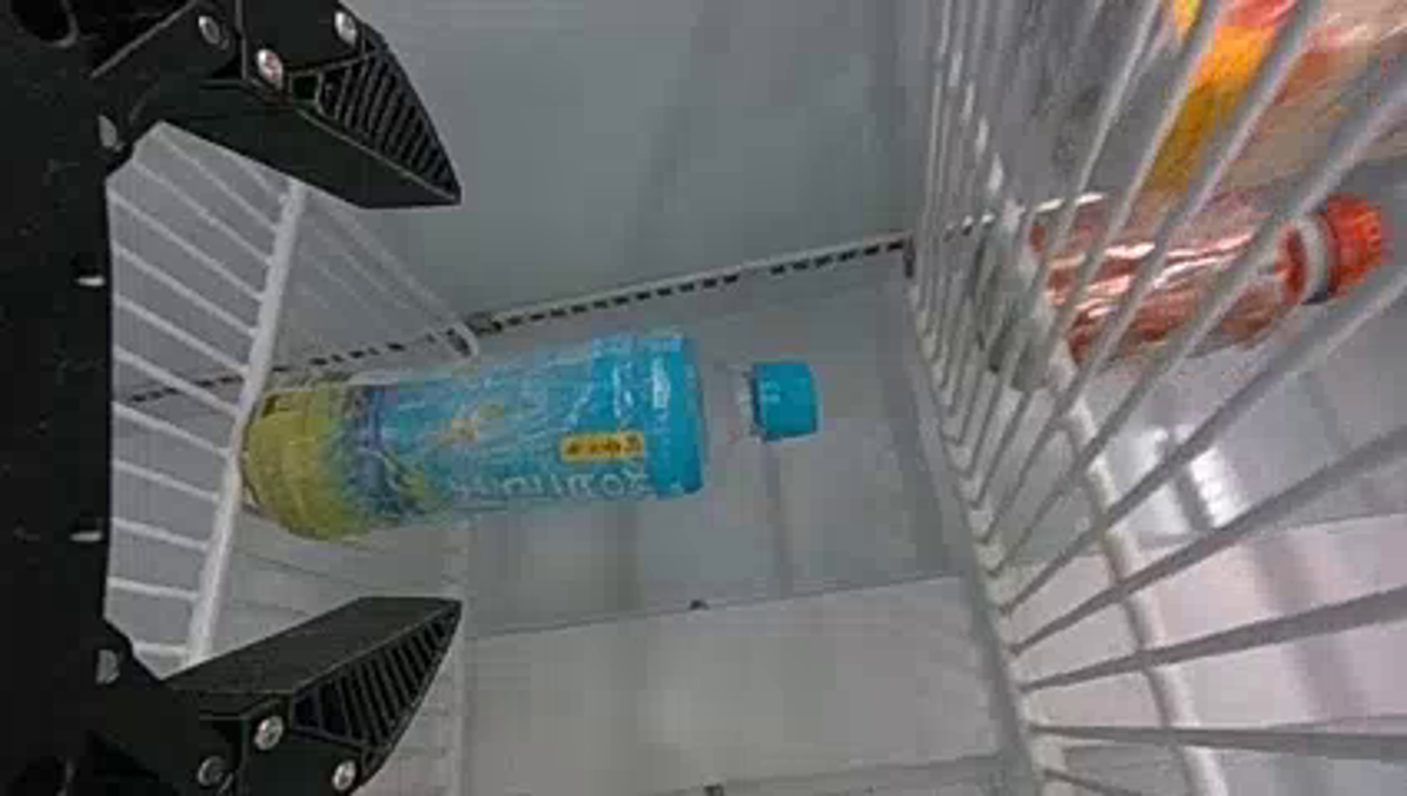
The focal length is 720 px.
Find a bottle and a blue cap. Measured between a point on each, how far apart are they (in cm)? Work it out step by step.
Bottle: at (592, 422), depth ≈ 24.6 cm
Blue cap: at (784, 386), depth ≈ 26.2 cm
Difference in the image plane ≈ 6.8 cm
Depth difference = 26.2 - 24.6 = 1.6 cm
Total distance = sqrt(difference in the image plane^2 + depth difference^2) = sqrt(6.8^2 + 1.6^2) = 7.0 cm
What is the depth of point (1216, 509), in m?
0.377
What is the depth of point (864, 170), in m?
0.369
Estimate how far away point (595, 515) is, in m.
0.434
